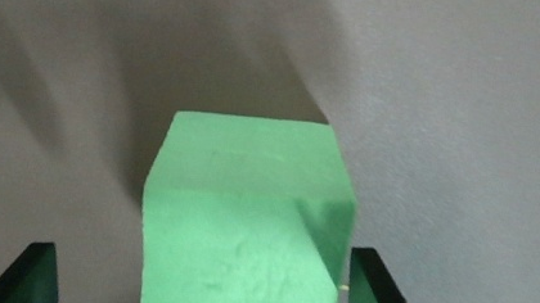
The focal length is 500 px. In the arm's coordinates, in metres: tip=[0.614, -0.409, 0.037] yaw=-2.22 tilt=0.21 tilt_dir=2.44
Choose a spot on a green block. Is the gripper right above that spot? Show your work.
Green block: pixel (250, 202)
Where the gripper would land: (204, 273)
Gap right in the picture ≈ 0.015 m
Gap up in the picture ≈ 0.036 m
Picture right, in the arm's axes = (cos(yaw), sin(yaw)) = (cos(-2.22), sin(-2.22)) = (-0.605, -0.797)
Picture up, in the arm's axes = (-sin(yaw), cos(yaw)) = (0.797, -0.605)
Move = gap right × picture right + gap up × picture up = 0.015 × (-0.605, -0.797) + 0.036 × (0.797, -0.605) = (0.020, -0.034) m
New position = tip + move = (0.614, -0.409) + (0.020, -0.034) = (0.634, -0.443) m
Distance to move = √(0.020² + (-0.034)²) = 0.039 m
Lined up (within 0.02 m)? 0.039 ≥ 0.02, so no
